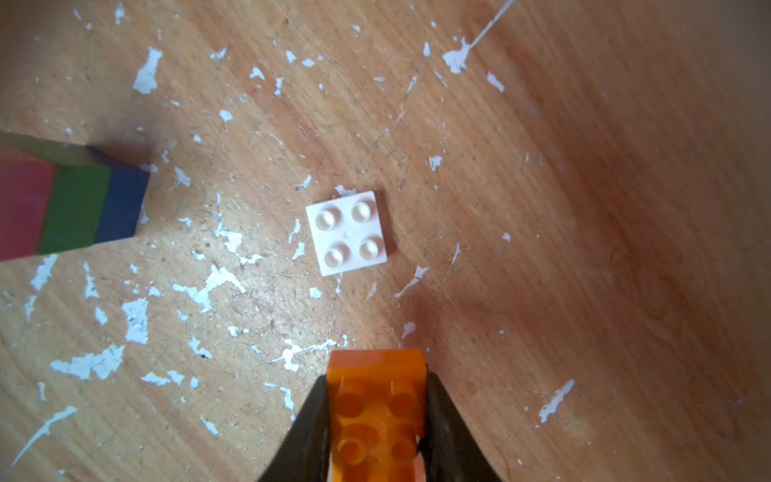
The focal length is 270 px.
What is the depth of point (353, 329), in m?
0.141
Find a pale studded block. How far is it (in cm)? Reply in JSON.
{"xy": [346, 231], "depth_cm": 12.4}
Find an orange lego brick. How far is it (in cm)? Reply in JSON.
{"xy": [376, 380], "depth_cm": 8.3}
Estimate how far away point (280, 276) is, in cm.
13.7
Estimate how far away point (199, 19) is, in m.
0.121
